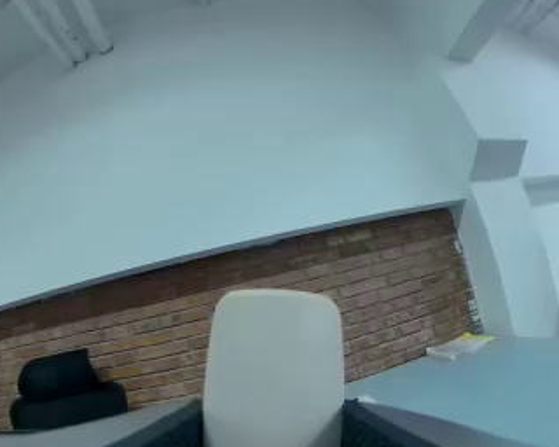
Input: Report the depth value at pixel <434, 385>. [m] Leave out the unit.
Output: 0.71
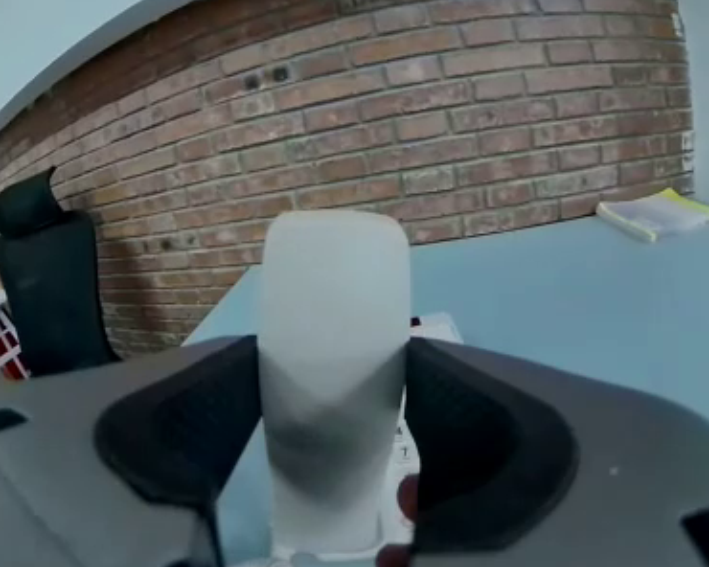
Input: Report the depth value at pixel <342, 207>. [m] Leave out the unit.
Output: 0.65
